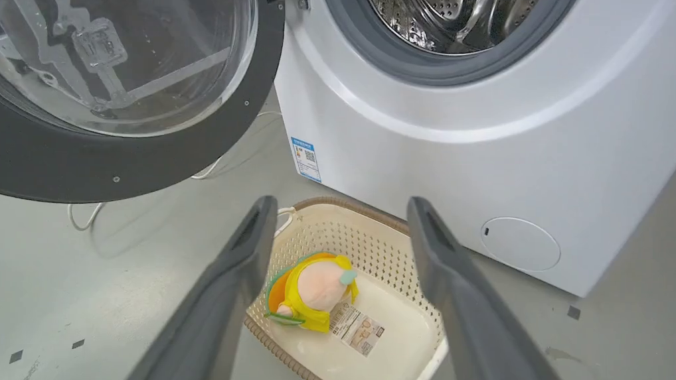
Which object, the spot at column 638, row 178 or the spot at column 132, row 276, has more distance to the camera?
The spot at column 132, row 276.
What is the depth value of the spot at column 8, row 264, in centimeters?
75.1 centimeters.
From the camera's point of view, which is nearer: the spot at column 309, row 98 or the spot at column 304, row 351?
The spot at column 304, row 351.
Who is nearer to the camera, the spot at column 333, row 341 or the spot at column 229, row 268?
The spot at column 229, row 268.
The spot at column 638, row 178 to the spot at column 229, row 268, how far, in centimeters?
44.8 centimeters.
